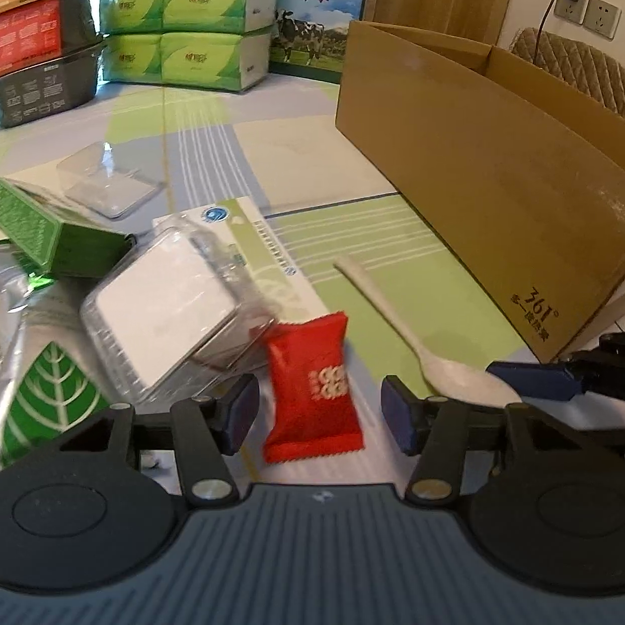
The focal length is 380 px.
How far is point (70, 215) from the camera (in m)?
0.185
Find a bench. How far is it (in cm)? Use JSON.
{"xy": [209, 121], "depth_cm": 37.7}
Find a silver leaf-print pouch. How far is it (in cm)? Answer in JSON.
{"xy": [28, 353], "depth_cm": 12.8}
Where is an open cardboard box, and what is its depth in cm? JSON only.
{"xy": [505, 182], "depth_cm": 20.5}
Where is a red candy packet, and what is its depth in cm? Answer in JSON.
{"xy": [311, 388], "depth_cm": 15.6}
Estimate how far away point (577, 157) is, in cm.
15.1
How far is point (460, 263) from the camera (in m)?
0.267
